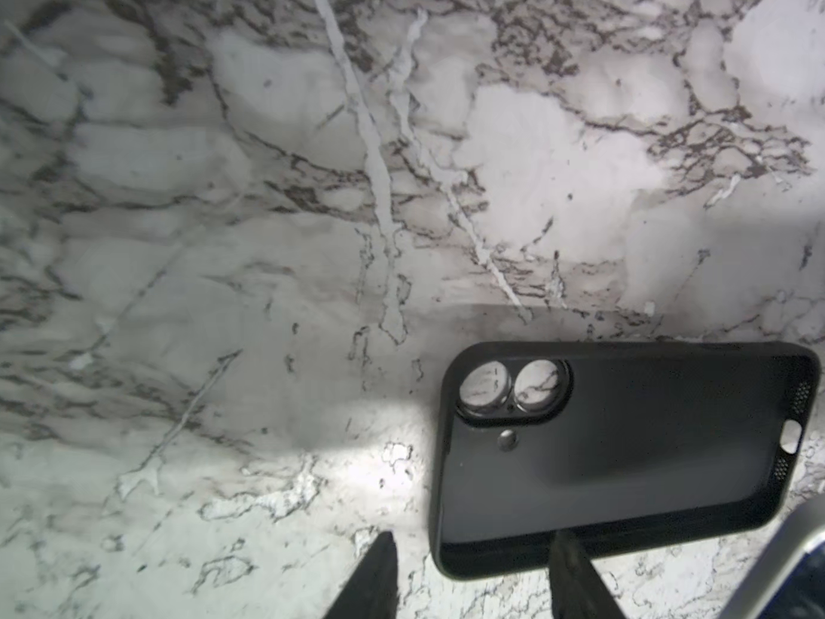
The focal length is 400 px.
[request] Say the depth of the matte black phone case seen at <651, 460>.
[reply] 15cm.
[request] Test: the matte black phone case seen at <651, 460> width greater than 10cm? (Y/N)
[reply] N.
